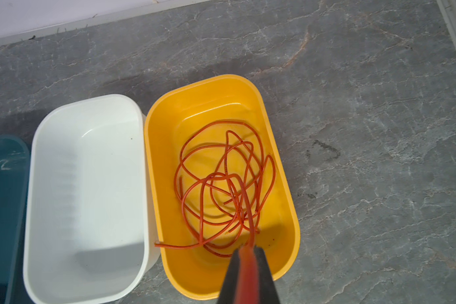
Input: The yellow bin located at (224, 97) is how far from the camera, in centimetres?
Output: 34.1 cm, roughly.
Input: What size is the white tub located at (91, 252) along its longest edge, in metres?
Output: It comes to about 0.246 m.
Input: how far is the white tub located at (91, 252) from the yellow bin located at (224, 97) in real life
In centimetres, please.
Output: I get 29.3 cm.
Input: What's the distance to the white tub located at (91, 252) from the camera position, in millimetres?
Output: 330 mm or so.
